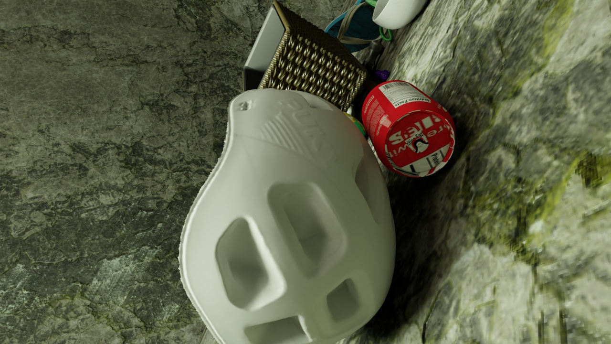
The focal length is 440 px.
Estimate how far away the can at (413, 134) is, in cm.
45.1
